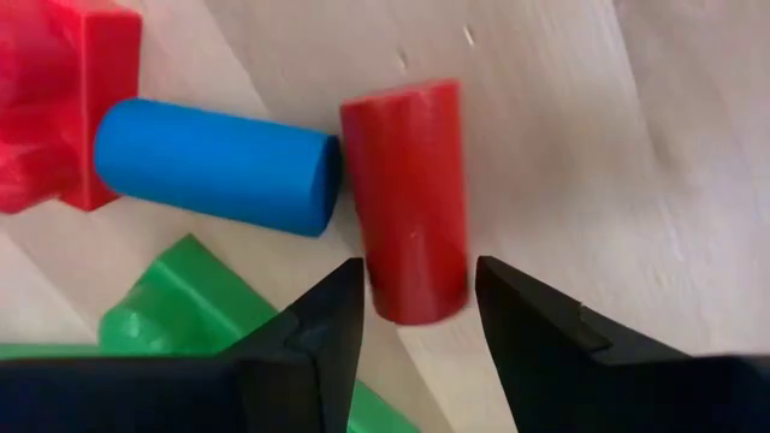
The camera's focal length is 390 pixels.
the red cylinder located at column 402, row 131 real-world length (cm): 5.9
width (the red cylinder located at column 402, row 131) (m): 0.028
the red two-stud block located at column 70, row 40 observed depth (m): 0.102
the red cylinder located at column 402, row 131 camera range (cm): 8.8
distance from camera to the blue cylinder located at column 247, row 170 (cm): 9.8
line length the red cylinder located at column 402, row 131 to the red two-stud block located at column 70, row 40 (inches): 3.6
